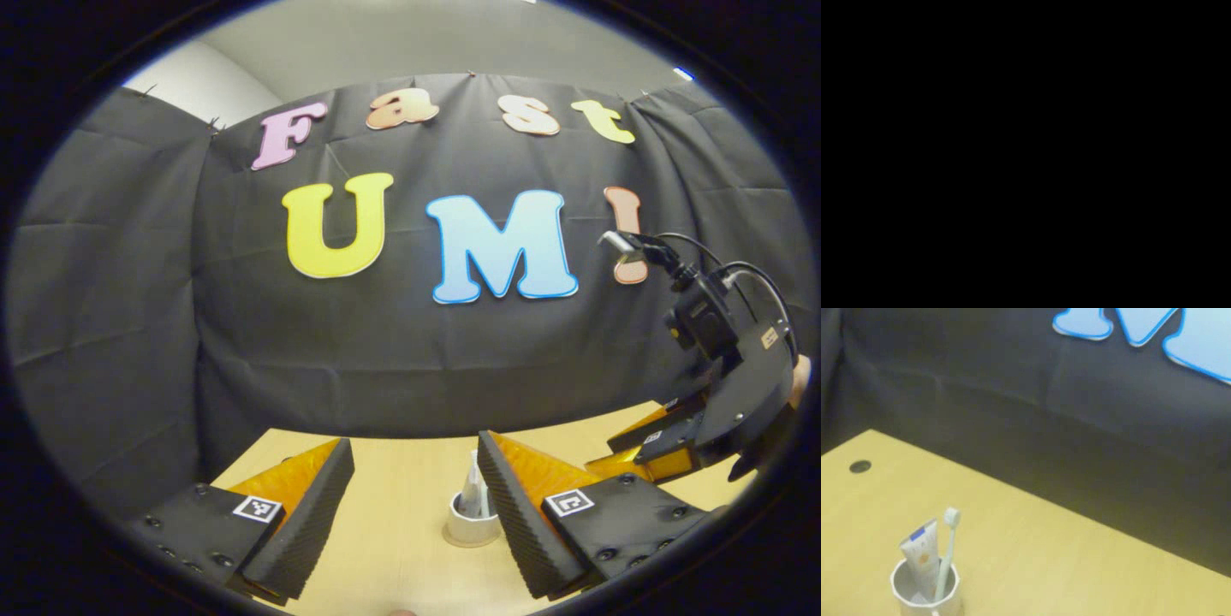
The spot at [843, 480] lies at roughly 111 cm from the camera.
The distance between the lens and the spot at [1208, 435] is 103 cm.
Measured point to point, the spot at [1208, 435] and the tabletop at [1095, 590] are 85 cm apart.
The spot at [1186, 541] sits 127 cm from the camera.
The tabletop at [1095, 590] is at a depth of 81 cm.
